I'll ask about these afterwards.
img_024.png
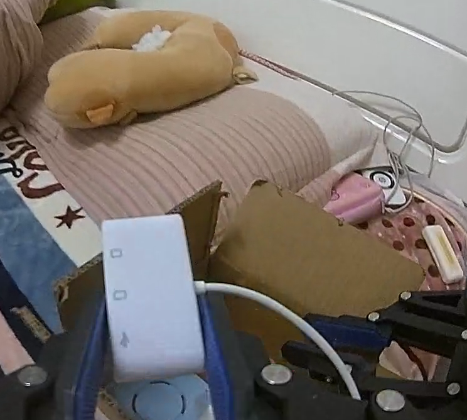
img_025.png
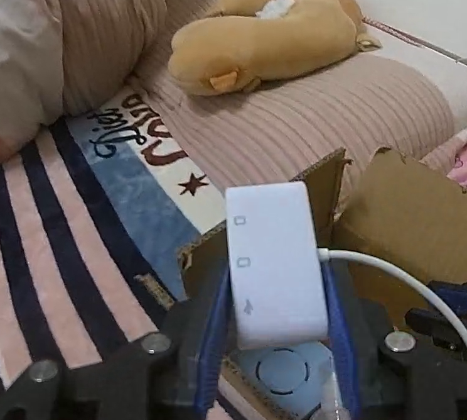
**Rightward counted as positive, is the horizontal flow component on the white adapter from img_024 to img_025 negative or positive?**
Positive.

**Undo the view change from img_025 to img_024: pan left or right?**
Left.

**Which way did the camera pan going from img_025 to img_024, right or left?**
Right.

